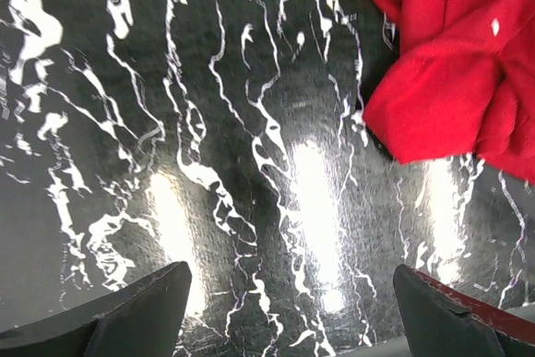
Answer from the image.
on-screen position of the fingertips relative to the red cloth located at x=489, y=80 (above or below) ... below
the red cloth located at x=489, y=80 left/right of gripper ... right
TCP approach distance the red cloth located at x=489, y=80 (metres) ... 0.168
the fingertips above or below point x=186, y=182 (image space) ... below
